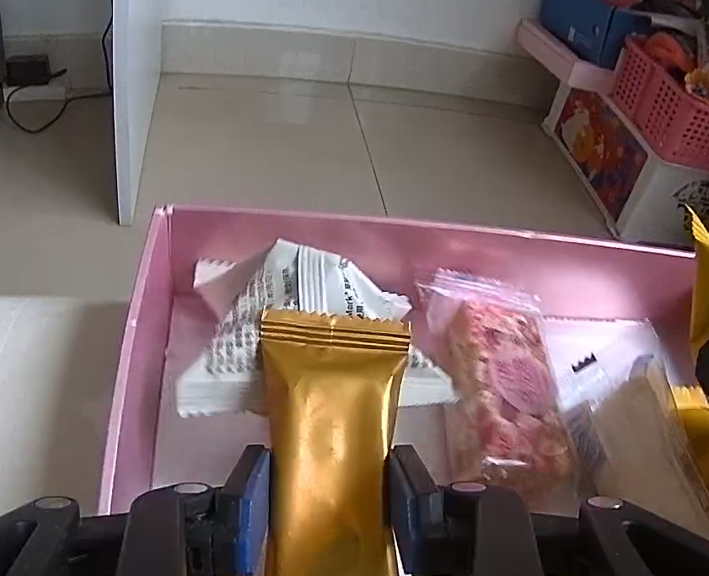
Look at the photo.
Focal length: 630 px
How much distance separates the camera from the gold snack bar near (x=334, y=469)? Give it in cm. 14.2 centimeters
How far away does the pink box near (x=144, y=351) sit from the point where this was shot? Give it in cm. 18.0 centimeters
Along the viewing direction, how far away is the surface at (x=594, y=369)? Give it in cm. 25.1 centimeters
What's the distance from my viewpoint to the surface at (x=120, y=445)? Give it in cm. 14.6 centimeters
